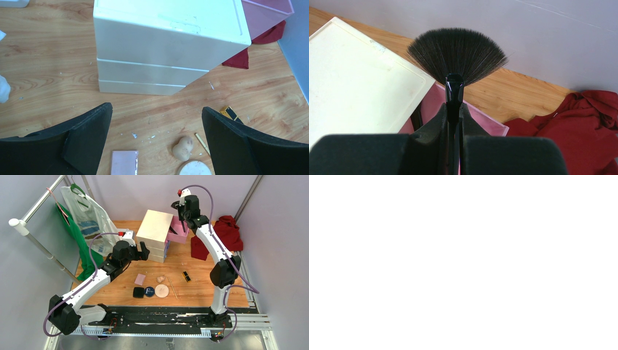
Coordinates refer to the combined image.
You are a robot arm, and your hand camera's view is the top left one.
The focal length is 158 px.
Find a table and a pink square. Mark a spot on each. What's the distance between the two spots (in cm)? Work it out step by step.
Table: at (47, 91), depth: about 31.5 cm
Pink square: at (124, 161), depth: about 31.2 cm
Offset in the image plane: about 21.1 cm
Depth offset = 31.5 - 31.2 = 0.3 cm
Straight-line distance = sqrt(offset in the image plane^2 + depth offset^2) = sqrt(21.1^2 + 0.3^2) = 21.1 cm
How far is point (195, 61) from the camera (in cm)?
21.3
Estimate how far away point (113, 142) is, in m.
0.325
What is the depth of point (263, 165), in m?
0.064
